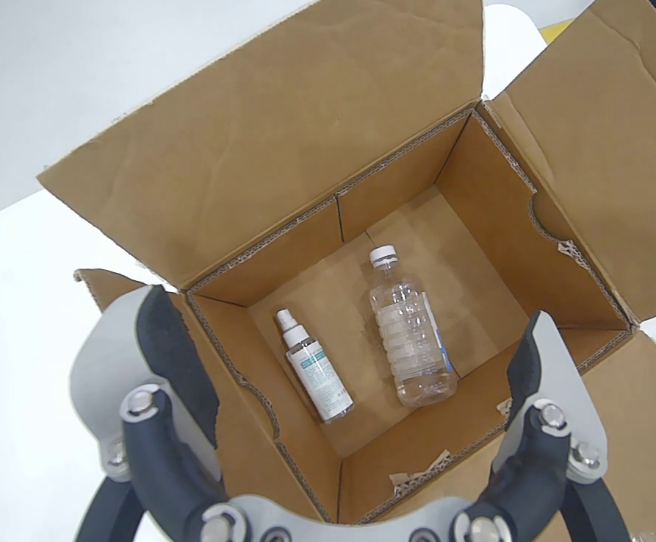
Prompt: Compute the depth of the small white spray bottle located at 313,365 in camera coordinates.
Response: 0.386 m.

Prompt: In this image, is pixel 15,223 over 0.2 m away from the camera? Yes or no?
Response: yes

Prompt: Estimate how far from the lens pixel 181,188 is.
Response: Close to 0.238 m.

